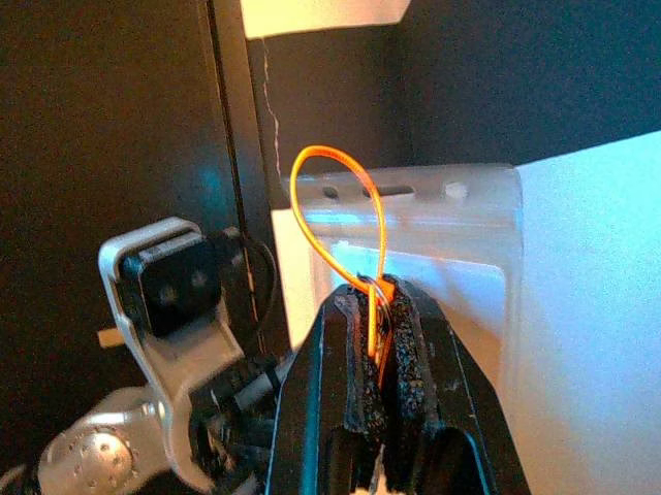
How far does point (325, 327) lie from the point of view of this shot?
About 0.084 m
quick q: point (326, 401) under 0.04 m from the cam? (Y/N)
N
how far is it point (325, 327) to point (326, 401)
About 0.017 m
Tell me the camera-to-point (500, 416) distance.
About 0.070 m
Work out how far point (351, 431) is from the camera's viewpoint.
About 0.066 m
